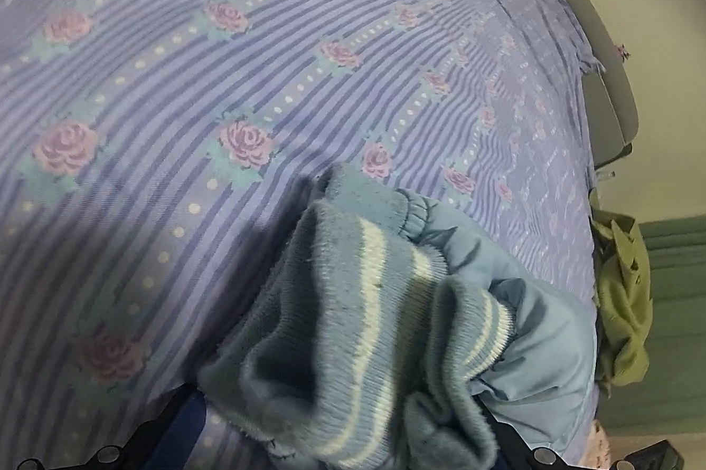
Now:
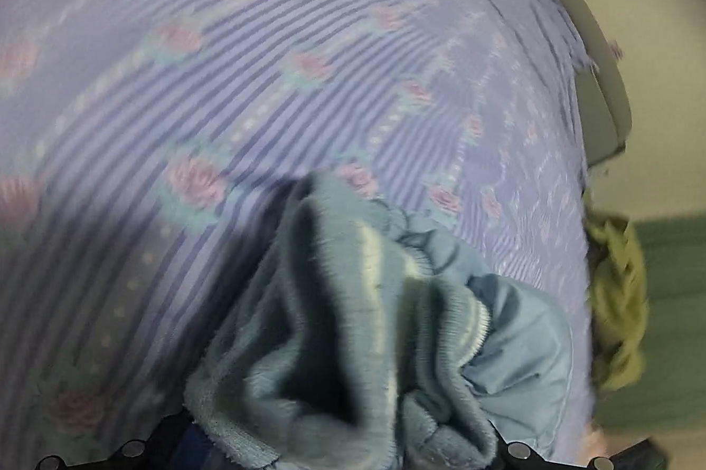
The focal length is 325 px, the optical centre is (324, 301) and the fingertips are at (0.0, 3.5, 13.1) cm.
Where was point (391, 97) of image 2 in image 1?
[413, 85]
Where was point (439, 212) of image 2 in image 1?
[453, 190]
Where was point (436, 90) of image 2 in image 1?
[452, 82]
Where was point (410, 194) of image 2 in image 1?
[427, 174]
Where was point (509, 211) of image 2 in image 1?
[520, 198]
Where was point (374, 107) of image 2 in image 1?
[397, 94]
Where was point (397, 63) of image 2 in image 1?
[417, 56]
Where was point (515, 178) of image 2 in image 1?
[525, 169]
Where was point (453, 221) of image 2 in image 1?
[467, 199]
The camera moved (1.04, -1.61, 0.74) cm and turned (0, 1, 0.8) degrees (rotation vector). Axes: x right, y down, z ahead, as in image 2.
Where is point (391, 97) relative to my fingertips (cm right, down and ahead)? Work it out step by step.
Same point in image 1: (413, 85)
Lens distortion: too large to triangulate
Depth by eye: about 14.5 cm
Right of the camera: about 3.5 cm
Down from the camera: about -10.8 cm
From the fingertips = (right, down, depth) - fingertips = (3.5, -10.8, 14.5) - (0.0, 3.5, 13.1) = (3.5, -14.3, 1.4) cm
Between the fingers? no
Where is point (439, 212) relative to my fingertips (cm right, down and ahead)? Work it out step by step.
Same point in image 1: (453, 190)
Lens distortion: too large to triangulate
Depth by eye: about 16.2 cm
Right of the camera: about 6.1 cm
Down from the camera: about -4.8 cm
From the fingertips = (right, down, depth) - fingertips = (6.1, -4.8, 16.2) - (0.0, 3.5, 13.1) = (6.1, -8.3, 3.1) cm
Between the fingers? no
